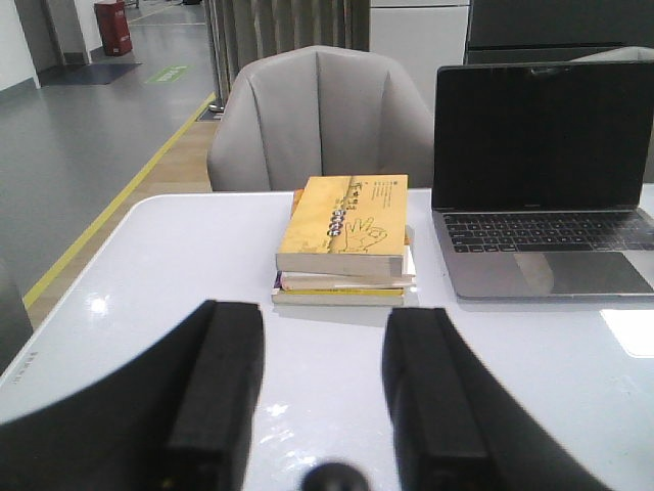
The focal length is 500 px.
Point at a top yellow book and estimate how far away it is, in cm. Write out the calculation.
Location: (348, 220)
Edges: (291, 221), (405, 226)
Size in the image = √((405 - 291)² + (226 - 221)²) = 114 px
Physical size ≈ 14.4 cm
Distance = focal length · physical size / size in the image = 500 · 14.4 / 114 = 63.2 cm
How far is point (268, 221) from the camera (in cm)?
76.9
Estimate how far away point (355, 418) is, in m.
0.45
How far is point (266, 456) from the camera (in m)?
0.42
